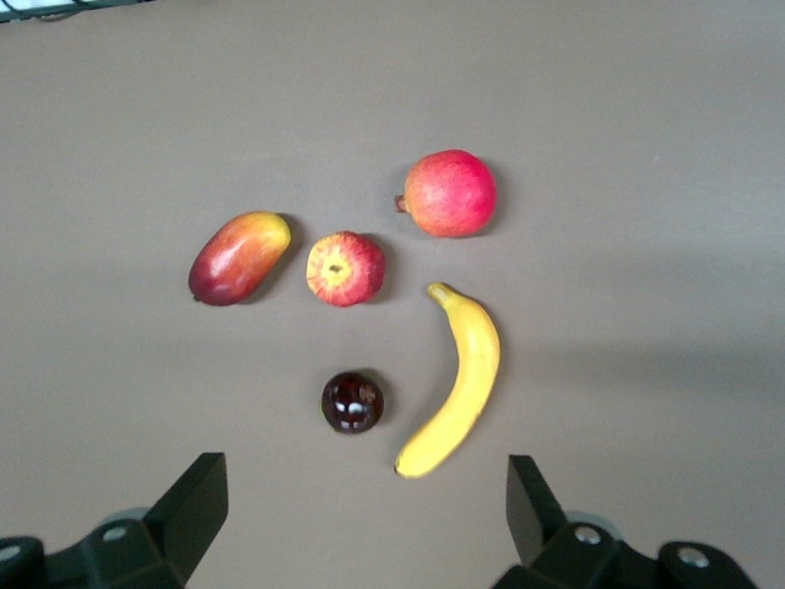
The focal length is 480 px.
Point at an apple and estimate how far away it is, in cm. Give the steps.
Pixel: (345, 268)
Endpoints: (307, 259), (383, 279)
Size in pixels = √((383 − 307)² + (279 − 259)²) = 79 px
True size ≈ 6.9 cm
Distance = focal length × true size ÷ size in pixels = 480 × 6.9 ÷ 79 = 41.9 cm
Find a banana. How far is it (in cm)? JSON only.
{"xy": [460, 381], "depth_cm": 43.0}
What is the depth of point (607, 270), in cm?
42.2
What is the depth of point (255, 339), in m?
0.512
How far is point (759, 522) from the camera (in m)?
0.413
